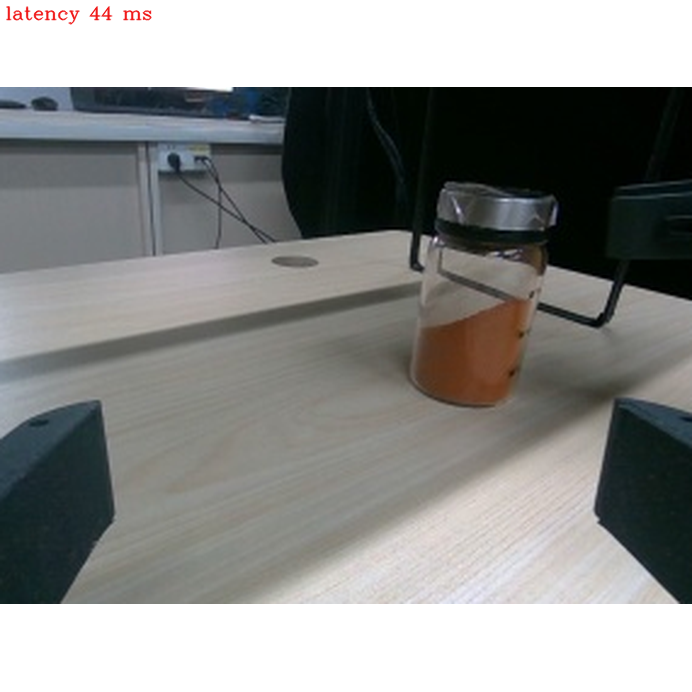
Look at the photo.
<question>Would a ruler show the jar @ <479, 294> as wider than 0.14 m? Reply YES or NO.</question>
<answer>NO</answer>
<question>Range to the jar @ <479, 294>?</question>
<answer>0.253 m</answer>
